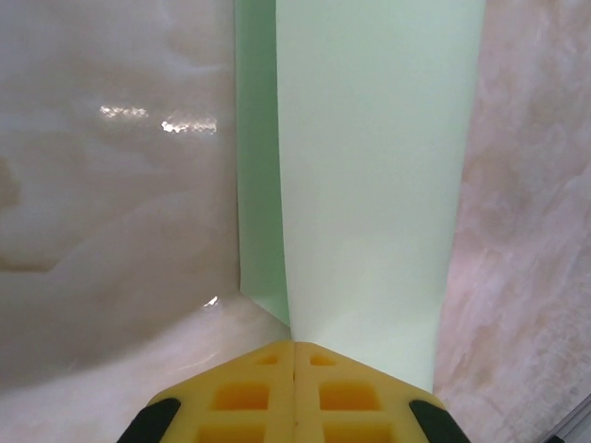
Could you estimate how far the spot at pixel (349, 169) is from the camera (cm)? Round it. Digits only. -> 12
What's the range from the camera to the spot at pixel (96, 94) (cm)? Round it. Digits only. -> 7
Depth of the spot at pixel (489, 433) from the viewer (cm)? Round it. Digits only. -> 28
What's the distance from my viewpoint to the spot at pixel (469, 300) (cm)? Round it. Digits only. -> 19
between the spot at pixel (254, 374) and the spot at pixel (336, 155) which is further from camera -> spot at pixel (336, 155)
